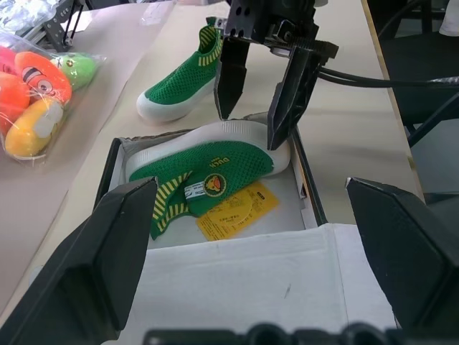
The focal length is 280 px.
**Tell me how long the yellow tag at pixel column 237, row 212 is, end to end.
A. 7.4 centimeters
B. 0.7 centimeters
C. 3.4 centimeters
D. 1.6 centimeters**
A

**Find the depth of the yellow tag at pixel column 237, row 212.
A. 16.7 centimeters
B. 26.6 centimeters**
B

